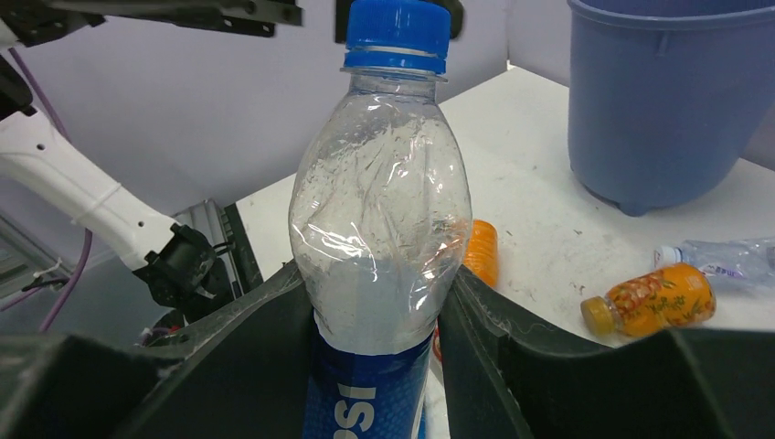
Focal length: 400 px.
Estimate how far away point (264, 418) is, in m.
0.080
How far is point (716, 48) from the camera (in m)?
0.359
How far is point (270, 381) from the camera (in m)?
0.085
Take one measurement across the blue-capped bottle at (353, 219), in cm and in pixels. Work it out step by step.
True size ~ 5.5 cm
Edge pixels: (288, 219), (472, 219)
Size in pixels = 472 - 288 = 184 px
